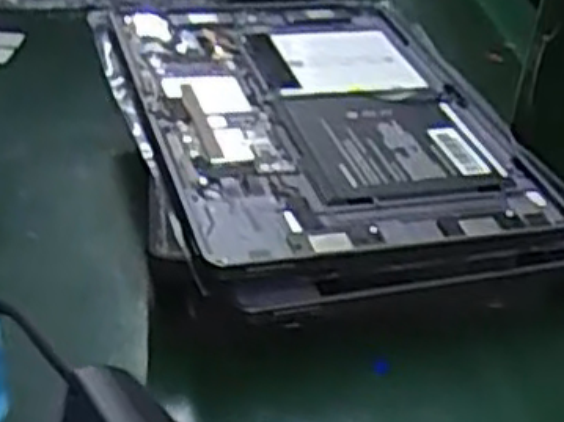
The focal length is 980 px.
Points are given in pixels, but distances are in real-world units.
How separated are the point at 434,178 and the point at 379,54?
0.424ft

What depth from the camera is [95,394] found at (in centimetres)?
23.4

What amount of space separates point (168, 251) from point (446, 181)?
0.434 feet

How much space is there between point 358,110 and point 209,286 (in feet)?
0.517

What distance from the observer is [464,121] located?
1.612 ft

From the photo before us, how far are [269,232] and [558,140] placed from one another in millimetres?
162

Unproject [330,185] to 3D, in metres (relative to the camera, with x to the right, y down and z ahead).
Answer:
(0.022, -0.011, 0.434)

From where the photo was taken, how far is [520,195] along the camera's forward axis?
0.437m

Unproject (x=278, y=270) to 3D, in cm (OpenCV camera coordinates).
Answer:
(-0.1, 2.4, 38.0)

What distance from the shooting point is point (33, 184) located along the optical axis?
0.496m

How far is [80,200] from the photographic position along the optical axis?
0.491 m

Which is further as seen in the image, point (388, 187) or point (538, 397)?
point (388, 187)

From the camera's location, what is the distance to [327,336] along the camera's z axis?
0.392 meters

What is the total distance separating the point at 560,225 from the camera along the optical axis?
1.360ft

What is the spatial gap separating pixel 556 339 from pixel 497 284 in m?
0.037

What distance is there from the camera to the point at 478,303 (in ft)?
1.335

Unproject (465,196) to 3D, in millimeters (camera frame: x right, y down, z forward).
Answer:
(82, -6, 432)

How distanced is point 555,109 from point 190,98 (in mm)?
177

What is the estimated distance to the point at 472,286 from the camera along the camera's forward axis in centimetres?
40.3
